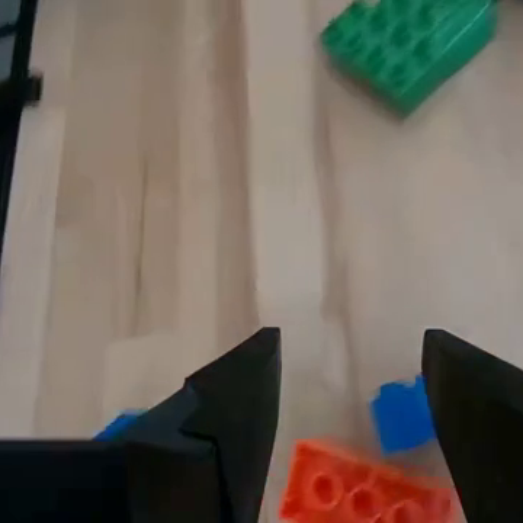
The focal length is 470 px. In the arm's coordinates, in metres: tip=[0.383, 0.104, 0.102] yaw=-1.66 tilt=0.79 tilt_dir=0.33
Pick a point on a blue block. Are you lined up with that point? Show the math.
Blue block: at (398, 414)
Spot straight below the gripper: (430, 384)
Offset right in the picture: about -0.008 m
Offset up in the picture: about -0.014 m
Picture right, in the arm's axes = (cos(yaw), sin(yaw)) = (cos(-1.66), sin(-1.66)) = (-0.089, -0.996)
Picture up, in the arm's axes = (-sin(yaw), cos(yaw)) = (0.996, -0.089)
Move = offset right * picture right + offset up * picture up = -0.008 * (-0.089, -0.996) + (-0.014) * (0.996, -0.089) = (-0.013, 0.009) m
New position = tip + move = (0.383, 0.104) + (-0.013, 0.009) = (0.370, 0.113) m
Distance to move = sqrt((-0.013)^2 + 0.009^2) = 0.016 m
Lined up (within 0.02 m)? 0.016 < 0.02, so yes
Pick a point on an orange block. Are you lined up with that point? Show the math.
Orange block: at (358, 484)
Spot straight below the gripper: (430, 384)
Offset right in the picture: about -0.022 m
Offset up in the picture: about -0.037 m
Picture right, in the arm's axes = (cos(yaw), sin(yaw)) = (cos(-1.66), sin(-1.66)) = (-0.089, -0.996)
Picture up, in the arm's axes = (-sin(yaw), cos(yaw)) = (0.996, -0.089)
Move = offset right * picture right + offset up * picture up = -0.022 * (-0.089, -0.996) + (-0.037) * (0.996, -0.089) = (-0.035, 0.025) m
New position = tip + move = (0.383, 0.104) + (-0.035, 0.025) = (0.348, 0.129) m
Distance to move = sqrt((-0.035)^2 + 0.025^2) = 0.043 m
Lined up (within 0.02 m)? 0.043 >= 0.02, so no
